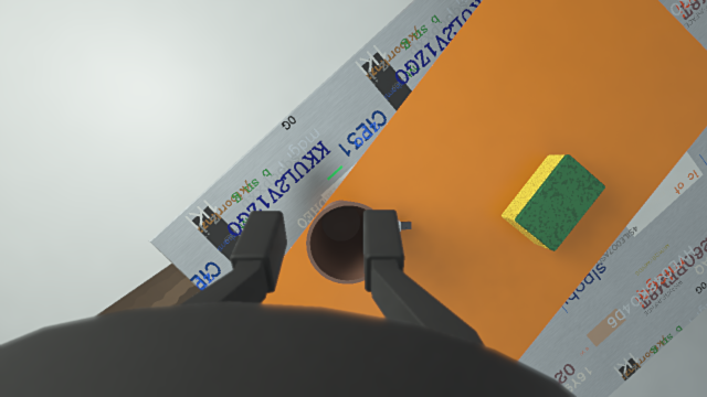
I'd like the distance from the camera to the point at column 442, row 4. Tell me briefly.
Roughly 36.1 centimetres from the viewpoint.
I'd like the distance from the camera to the sponge at column 554, row 201. Tell me briefly.
Roughly 35.9 centimetres from the viewpoint.
I'd like the distance from the camera to the cup at column 338, row 242. Tell me briefly.
Roughly 36.9 centimetres from the viewpoint.
